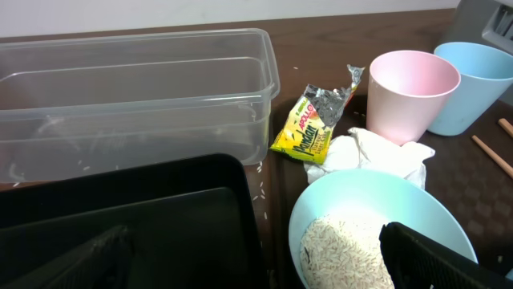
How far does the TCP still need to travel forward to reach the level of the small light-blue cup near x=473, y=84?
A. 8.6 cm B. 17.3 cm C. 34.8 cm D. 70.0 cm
B
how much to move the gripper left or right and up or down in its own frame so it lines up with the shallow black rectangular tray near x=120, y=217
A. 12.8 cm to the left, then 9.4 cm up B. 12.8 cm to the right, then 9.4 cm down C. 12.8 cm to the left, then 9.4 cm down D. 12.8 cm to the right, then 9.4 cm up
C
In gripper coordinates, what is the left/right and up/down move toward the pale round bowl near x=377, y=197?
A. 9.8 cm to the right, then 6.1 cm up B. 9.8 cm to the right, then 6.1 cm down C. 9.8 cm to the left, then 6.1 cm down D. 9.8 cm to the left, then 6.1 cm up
B
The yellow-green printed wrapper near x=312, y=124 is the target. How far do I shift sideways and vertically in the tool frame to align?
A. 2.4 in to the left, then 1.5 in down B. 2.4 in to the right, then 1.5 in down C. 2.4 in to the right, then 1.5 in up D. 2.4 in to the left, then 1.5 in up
B
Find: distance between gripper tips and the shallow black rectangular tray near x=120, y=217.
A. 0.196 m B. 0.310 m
A
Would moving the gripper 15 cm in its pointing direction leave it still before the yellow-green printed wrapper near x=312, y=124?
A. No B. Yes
B
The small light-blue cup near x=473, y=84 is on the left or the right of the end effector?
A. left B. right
B
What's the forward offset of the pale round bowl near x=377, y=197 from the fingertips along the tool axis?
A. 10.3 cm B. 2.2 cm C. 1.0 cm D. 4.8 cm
A
